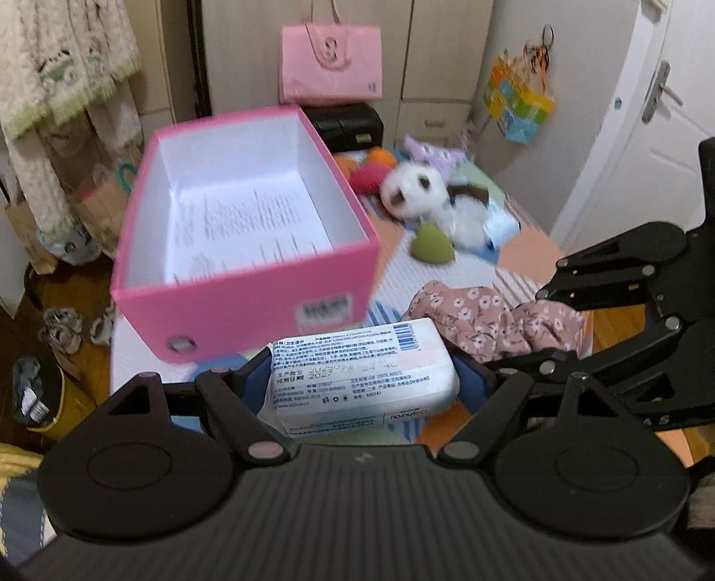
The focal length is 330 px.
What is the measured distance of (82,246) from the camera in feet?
2.924

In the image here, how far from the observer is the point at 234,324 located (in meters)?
0.247

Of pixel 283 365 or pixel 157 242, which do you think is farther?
pixel 157 242

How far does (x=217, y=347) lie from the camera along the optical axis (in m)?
0.262

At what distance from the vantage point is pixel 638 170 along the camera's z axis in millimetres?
777

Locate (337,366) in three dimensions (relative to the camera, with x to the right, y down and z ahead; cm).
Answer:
(-0.9, 3.6, 13.1)

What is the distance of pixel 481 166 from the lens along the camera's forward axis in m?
1.313

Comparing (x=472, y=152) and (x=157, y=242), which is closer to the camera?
(x=157, y=242)

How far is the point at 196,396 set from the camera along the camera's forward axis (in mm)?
84

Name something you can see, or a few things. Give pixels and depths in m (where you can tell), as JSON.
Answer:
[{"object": "plush dog", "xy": [425, 201], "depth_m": 0.390}, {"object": "green sponge", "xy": [431, 246], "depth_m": 0.368}, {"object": "pink box", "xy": [241, 242], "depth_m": 0.379}, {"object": "patchwork bedspread", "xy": [429, 277]}]

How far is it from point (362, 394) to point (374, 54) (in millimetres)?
1054

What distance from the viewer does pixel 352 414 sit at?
4.84 inches

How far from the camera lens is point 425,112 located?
4.029 feet

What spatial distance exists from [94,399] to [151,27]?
1251 millimetres

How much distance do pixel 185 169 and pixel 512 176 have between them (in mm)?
1103

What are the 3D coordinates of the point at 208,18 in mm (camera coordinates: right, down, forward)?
(-463, -780, 706)

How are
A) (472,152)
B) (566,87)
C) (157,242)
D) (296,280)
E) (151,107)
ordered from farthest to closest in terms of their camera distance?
(472,152)
(151,107)
(566,87)
(157,242)
(296,280)

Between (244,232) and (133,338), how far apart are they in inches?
7.27
